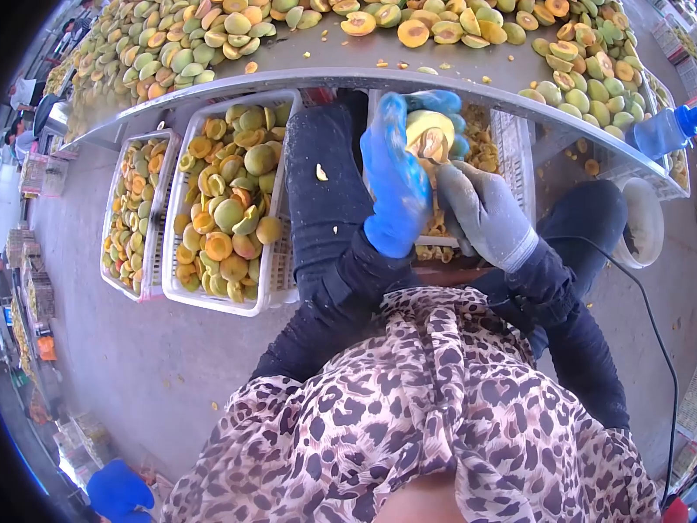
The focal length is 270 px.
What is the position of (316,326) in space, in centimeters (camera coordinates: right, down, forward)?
(-3.3, 6.5, 26.1)

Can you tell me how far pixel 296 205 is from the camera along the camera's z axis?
0.406 m

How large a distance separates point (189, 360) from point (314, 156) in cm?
96.5

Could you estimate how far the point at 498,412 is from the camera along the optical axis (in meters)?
0.136

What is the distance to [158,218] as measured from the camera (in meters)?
0.623

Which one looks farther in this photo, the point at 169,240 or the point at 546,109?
the point at 169,240

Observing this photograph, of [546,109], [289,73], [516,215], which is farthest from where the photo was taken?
[289,73]

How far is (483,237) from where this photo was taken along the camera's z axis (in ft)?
0.673

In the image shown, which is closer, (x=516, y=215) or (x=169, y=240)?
(x=516, y=215)

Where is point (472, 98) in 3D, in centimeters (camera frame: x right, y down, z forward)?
(21.1, -29.1, 37.2)

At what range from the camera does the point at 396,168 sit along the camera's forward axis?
0.187 metres

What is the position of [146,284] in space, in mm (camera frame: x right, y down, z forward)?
(-582, 67, 603)

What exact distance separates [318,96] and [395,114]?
0.666 meters

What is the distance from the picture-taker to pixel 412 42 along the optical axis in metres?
0.349

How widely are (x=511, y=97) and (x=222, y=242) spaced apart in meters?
0.581

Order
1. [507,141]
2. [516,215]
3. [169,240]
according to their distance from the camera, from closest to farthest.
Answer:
[516,215] < [507,141] < [169,240]

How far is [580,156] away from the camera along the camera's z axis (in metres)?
0.624

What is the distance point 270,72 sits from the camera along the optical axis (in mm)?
356

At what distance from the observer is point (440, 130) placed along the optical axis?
20.2 cm

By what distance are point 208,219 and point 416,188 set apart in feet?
1.587

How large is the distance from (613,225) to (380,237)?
40.3cm

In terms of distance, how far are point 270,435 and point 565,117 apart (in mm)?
537
